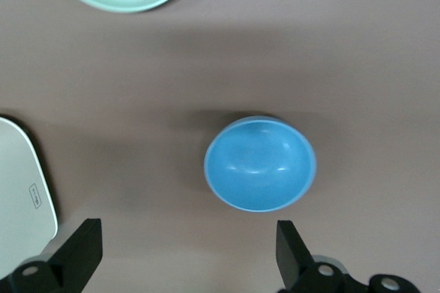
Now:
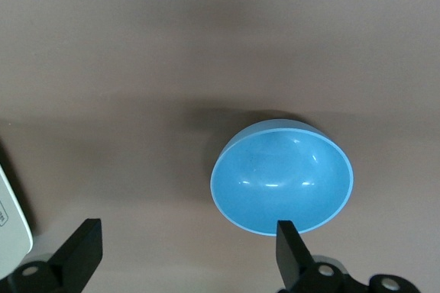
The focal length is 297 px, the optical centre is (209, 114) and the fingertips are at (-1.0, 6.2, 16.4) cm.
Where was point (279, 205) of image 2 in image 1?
[260, 187]
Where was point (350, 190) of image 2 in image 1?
[314, 172]
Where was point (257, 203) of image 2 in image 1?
[243, 185]
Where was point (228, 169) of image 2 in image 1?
[218, 156]
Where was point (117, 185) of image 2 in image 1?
[130, 175]
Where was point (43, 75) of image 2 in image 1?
[76, 86]
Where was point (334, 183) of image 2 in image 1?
[302, 167]
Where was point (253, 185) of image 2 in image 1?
[239, 170]
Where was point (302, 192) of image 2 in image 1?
[278, 176]
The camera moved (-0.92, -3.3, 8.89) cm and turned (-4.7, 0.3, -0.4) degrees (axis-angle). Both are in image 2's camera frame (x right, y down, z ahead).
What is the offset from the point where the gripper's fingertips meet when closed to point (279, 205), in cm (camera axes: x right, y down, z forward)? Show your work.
In image 1: (260, 187)
Lens distortion: small
Without the rotation = (260, 187) rotated by (4.7, -0.3, 0.4) degrees = (257, 162)
Shift in y = 162 - 205 = -43 px
Pixels from centre = 162 - 114 = 48 px
Depth = (focal length × move down - pixels from centre × move ahead) / shift = (297 × (-3.3) - 48 × 8.89) / (-43) = (-980.1 - 426.72) / (-43) = -1406.82 / (-43) = 32.7 cm
Right of the camera = (x - centre x) × depth / focal length = (279 - 209) × 32.7 / 297 = 7.7 cm
Down from the camera = (y - centre y) × depth / focal length = (205 - 114) × 32.7 / 297 = 10.0 cm
Offset = (right, down, depth) - fingertips = (7.7, 10.0, 32.7) - (-1.0, 6.2, 16.4) = (8.7, 3.8, 16.3) cm
If I closed now, would that point be between the fingertips? no
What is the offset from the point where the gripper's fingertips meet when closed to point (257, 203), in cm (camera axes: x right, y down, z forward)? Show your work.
In image 1: (243, 185)
Lens distortion: small
Without the rotation = (243, 185) rotated by (4.7, -0.3, 0.4) degrees = (240, 160)
Shift in y = 160 - 203 = -43 px
Pixels from centre = 160 - 114 = 46 px
Depth = (focal length × move down - pixels from centre × move ahead) / shift = (297 × (-3.3) - 46 × 8.89) / (-43) = (-980.1 - 408.94) / (-43) = -1389.04 / (-43) = 32.3 cm
Right of the camera = (x - centre x) × depth / focal length = (257 - 209) × 32.3 / 297 = 5.2 cm
Down from the camera = (y - centre y) × depth / focal length = (203 - 114) × 32.3 / 297 = 9.7 cm
Offset = (right, down, depth) - fingertips = (5.2, 9.7, 32.3) - (-1.0, 6.2, 16.4) = (6.2, 3.5, 15.9) cm
If I closed now, would that point be between the fingertips? no
